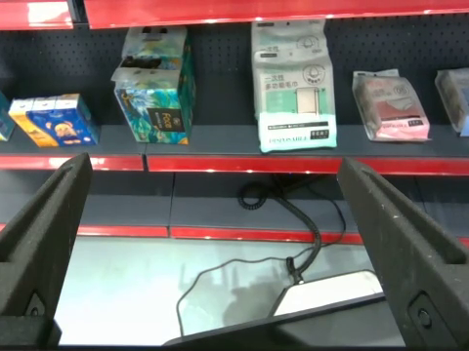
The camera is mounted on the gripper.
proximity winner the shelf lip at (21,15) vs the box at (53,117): the shelf lip
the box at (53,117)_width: 0.160 metres
